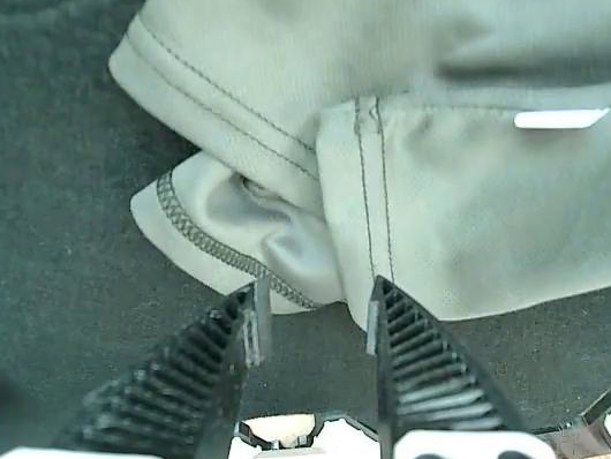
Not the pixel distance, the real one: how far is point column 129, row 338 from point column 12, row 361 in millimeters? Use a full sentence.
Taking depth into account, point column 129, row 338 and point column 12, row 361 are 52 millimetres apart.
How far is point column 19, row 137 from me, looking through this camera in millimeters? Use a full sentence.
The distance from the camera to point column 19, row 137 is 170 millimetres.
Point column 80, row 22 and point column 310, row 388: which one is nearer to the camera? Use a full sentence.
Measured from the camera, the closer of point column 80, row 22 and point column 310, row 388 is point column 80, row 22.
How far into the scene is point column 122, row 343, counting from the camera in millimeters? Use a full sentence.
The image puts point column 122, row 343 at a depth of 222 millimetres.
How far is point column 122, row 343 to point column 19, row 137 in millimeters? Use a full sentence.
In the real scene, point column 122, row 343 and point column 19, row 137 are separated by 94 millimetres, point to point.
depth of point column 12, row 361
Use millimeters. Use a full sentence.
Measured from the camera, point column 12, row 361 is 224 millimetres away.
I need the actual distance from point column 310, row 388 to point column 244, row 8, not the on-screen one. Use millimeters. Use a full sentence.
The distance from point column 310, row 388 to point column 244, row 8 is 171 millimetres.
